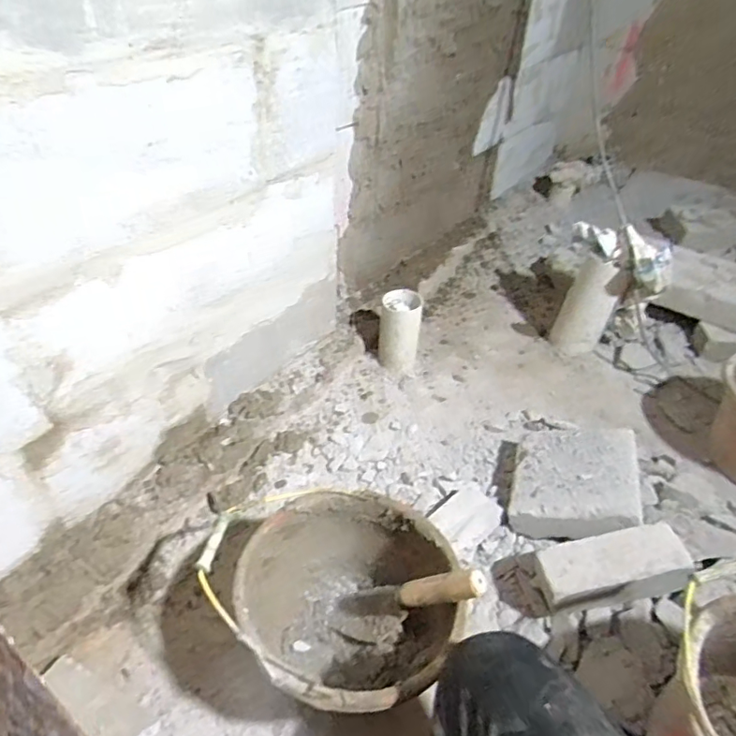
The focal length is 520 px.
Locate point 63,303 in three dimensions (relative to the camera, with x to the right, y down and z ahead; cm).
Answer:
(-37.6, -7.9, 64.8)

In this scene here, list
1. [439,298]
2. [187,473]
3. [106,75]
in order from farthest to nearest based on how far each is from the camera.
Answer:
[439,298] → [187,473] → [106,75]

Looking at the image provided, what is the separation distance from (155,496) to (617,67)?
239.4 centimetres

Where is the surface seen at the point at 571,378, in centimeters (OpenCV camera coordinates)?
(49.7, 2.6, 128.2)

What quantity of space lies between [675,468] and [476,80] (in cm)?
114.8

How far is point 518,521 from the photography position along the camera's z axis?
883 mm

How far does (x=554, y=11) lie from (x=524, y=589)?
6.103 feet

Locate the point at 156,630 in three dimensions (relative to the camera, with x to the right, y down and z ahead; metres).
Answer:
(-0.315, 0.392, 0.783)

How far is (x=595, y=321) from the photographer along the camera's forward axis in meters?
1.29

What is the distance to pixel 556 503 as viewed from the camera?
2.837ft

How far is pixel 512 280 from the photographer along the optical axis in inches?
64.37

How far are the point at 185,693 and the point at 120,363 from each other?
0.47 metres

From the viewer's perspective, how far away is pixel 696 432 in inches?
47.43

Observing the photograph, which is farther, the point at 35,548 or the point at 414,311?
the point at 414,311

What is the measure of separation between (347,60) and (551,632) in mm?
1075

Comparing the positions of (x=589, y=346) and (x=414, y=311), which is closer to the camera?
(x=414, y=311)

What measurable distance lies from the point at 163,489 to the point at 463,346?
804 mm

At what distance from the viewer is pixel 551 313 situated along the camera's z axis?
1.51 metres

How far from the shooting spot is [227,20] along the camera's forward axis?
674 millimetres

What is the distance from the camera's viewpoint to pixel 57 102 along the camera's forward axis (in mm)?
549

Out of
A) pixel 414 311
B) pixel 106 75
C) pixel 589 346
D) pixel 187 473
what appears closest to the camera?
pixel 106 75

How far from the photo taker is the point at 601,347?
4.501 ft

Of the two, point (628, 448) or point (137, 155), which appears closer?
point (137, 155)
